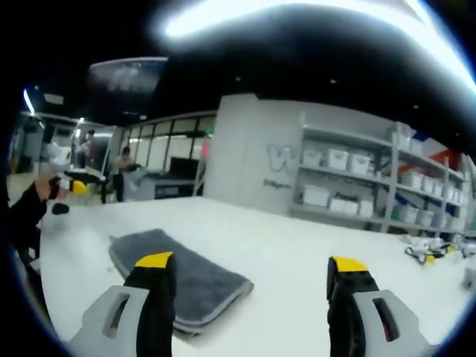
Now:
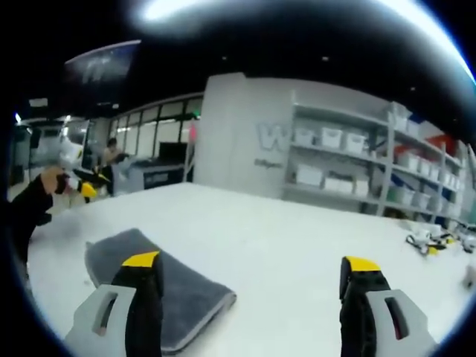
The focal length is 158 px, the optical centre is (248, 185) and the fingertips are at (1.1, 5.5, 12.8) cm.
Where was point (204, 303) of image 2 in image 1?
[225, 288]
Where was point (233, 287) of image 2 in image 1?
[250, 279]
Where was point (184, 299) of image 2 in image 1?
[207, 284]
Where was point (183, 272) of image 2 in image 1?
[204, 263]
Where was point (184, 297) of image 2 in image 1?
[206, 282]
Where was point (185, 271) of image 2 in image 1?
[206, 262]
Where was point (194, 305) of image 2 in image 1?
[217, 288]
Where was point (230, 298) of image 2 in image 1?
[249, 286]
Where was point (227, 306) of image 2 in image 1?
[246, 292]
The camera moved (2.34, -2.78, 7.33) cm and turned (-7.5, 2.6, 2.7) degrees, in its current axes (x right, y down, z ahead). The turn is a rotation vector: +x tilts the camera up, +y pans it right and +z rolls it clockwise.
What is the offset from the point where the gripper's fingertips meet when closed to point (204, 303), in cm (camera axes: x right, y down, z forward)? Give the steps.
Match in image 1: (225, 288)
Lens distortion: too large to triangulate
Depth ≈ 18.5 cm
Right of the camera ≈ -6.8 cm
Down from the camera ≈ 18.1 cm
From the fingertips = (right, down, depth) - fingertips = (-6.8, 18.1, 18.5) - (1.1, 5.5, 12.8) = (-7.9, 12.6, 5.7) cm
Between the fingers? no
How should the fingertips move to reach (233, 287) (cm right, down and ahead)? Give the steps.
Match in image 1: (250, 279)
Lens distortion: too large to triangulate
Depth ≈ 26.3 cm
Right of the camera ≈ -2.9 cm
Down from the camera ≈ 20.0 cm
From the fingertips = (right, down, depth) - fingertips = (-2.9, 20.0, 26.3) - (1.1, 5.5, 12.8) = (-4.0, 14.5, 13.5) cm
Between the fingers? no
